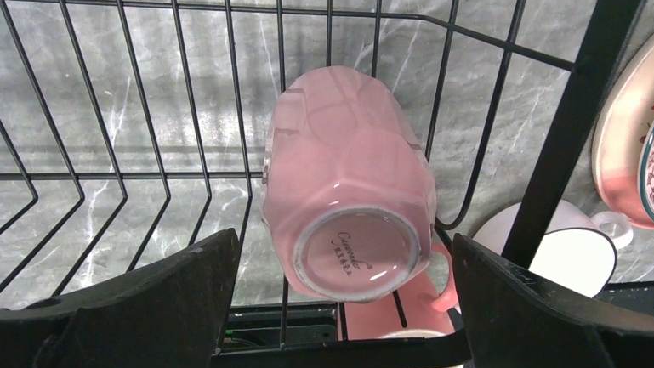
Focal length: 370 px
[request] To shrink the gap between the pink mug @ (349, 204) and the white mug @ (574, 259), which way in the picture should the pink mug @ (349, 204) be slid, right or left?
[reply] Right
[request] On which side of the white mug @ (574, 259), right or left as the camera sees it, should a brace go so it doesn't tip when the gripper pulls it sideways?
[reply] Left
